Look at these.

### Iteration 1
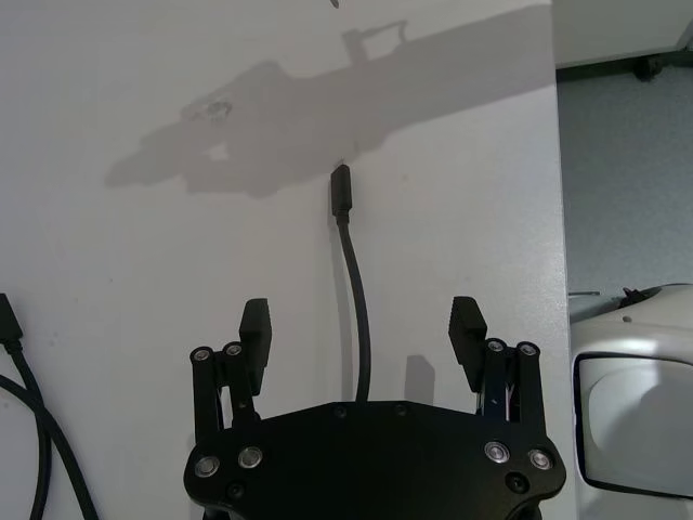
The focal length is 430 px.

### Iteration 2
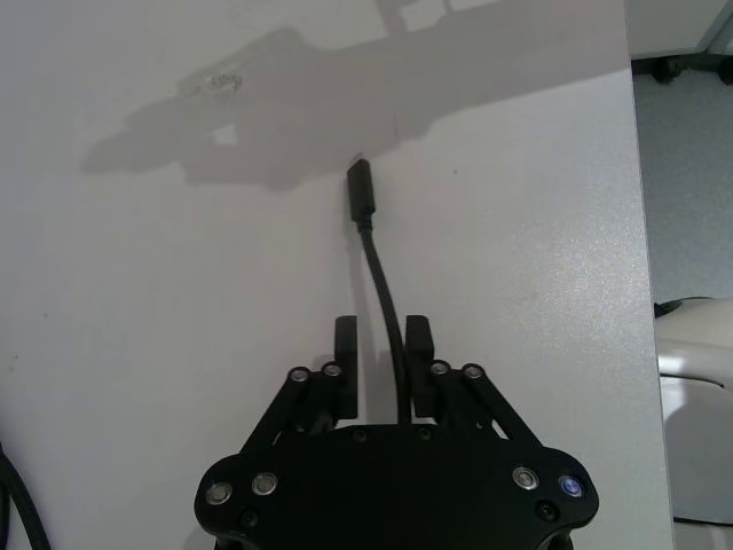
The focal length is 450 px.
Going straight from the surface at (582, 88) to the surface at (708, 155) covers 1.042 metres.
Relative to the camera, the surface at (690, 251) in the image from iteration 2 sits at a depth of 0.961 metres.
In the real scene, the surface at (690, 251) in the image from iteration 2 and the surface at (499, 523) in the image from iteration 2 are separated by 1.102 metres, point to point.
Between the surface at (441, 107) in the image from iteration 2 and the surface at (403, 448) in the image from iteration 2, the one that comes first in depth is the surface at (403, 448) in the image from iteration 2.
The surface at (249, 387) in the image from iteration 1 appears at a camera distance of 0.138 metres.
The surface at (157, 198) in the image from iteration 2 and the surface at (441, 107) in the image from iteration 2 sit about 0.149 metres from each other.
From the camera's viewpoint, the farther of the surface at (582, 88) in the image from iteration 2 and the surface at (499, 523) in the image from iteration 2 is the surface at (582, 88) in the image from iteration 2.
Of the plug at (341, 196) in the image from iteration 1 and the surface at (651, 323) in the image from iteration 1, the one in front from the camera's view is the plug at (341, 196) in the image from iteration 1.
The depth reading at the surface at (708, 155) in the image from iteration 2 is 1.012 metres.
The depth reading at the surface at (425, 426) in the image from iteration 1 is 0.109 metres.
